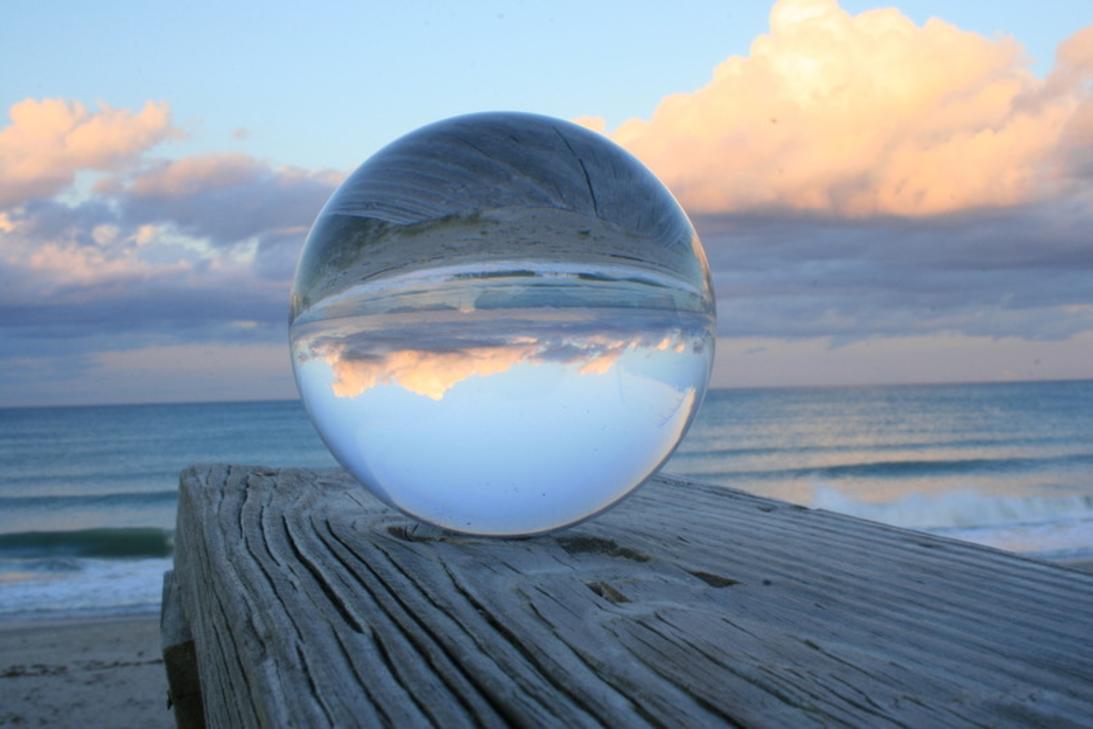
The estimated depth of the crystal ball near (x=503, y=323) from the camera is 24.4 centimetres.
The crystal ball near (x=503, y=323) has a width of 8.0 centimetres.
